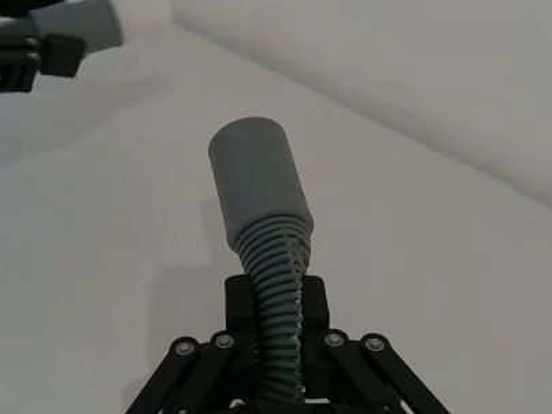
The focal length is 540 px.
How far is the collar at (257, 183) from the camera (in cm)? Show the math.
Actual size ≈ 2.8 cm
Edge pixels: (218, 192), (298, 174)
Apparent size = sqrt((298 - 218)^2 + (192 - 174)^2) = 82 px
Depth = focal length * actual size / apparent size = 540 * 2.8 / 82 = 18.4 cm
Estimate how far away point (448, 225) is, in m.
0.311
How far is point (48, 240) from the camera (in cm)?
27.6
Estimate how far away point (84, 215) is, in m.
0.289
